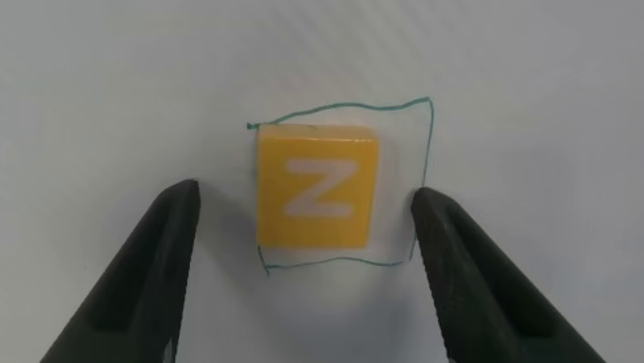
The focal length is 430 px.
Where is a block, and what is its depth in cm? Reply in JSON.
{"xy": [318, 160], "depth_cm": 11.2}
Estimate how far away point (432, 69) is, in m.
0.114
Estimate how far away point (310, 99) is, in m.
0.116
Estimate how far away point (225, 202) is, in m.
0.127
